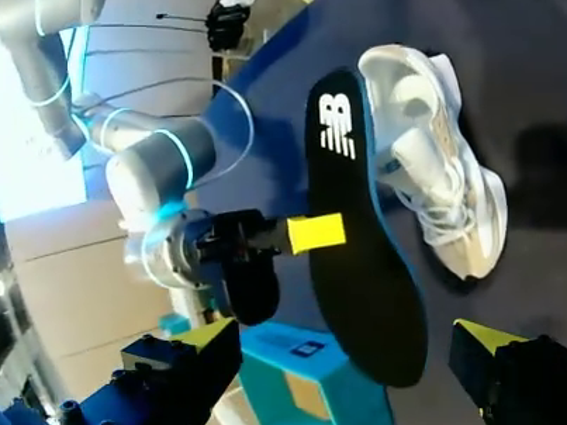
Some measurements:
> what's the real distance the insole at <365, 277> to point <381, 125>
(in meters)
around 0.187 m
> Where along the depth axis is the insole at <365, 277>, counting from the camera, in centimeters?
around 20.3 cm
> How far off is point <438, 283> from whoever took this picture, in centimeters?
around 36.6 cm
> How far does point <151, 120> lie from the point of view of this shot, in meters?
around 0.453 m
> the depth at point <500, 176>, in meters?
around 0.276 m
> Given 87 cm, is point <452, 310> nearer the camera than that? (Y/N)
Y
